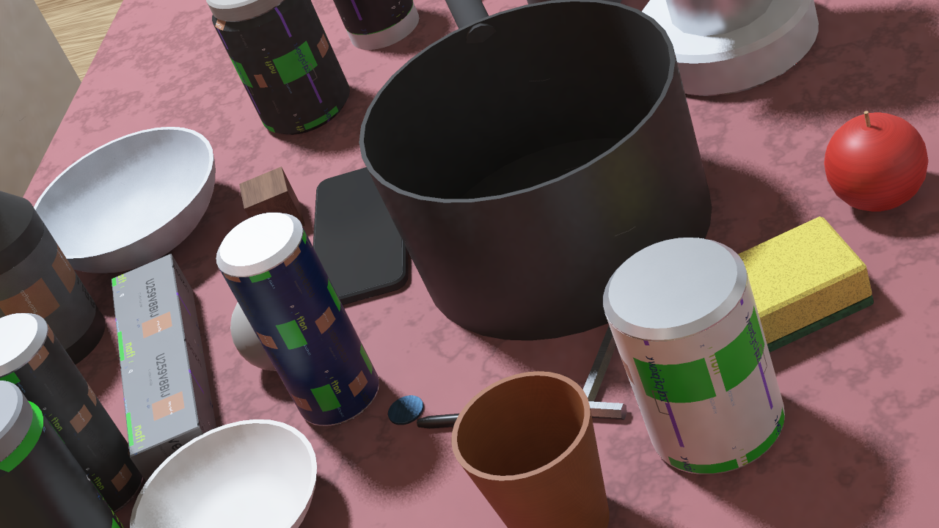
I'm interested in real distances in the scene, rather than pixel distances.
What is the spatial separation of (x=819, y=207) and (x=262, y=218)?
339mm

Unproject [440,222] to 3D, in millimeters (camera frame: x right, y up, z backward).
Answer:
(-17, 24, -902)

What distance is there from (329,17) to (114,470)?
0.53 meters

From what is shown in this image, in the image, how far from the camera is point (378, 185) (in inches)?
36.80

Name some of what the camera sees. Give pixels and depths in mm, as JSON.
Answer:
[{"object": "pot", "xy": [527, 133], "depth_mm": 1078}, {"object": "box", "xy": [160, 362], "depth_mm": 991}]

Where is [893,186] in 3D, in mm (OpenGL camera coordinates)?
(246, 45, -905)

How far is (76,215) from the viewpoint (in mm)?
1189

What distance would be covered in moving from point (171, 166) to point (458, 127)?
0.27 metres

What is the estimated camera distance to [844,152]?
91.2 cm

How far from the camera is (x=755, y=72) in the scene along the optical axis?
3.473 ft

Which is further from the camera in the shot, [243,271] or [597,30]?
[597,30]

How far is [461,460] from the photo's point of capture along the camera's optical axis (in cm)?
78.1

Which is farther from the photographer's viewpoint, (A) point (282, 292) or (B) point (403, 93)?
(B) point (403, 93)

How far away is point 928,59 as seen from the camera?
1033mm

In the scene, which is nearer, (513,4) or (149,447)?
(149,447)

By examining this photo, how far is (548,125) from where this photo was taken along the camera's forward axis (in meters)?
1.08

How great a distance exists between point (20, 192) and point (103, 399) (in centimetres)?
50.5

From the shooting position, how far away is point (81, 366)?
1077 millimetres
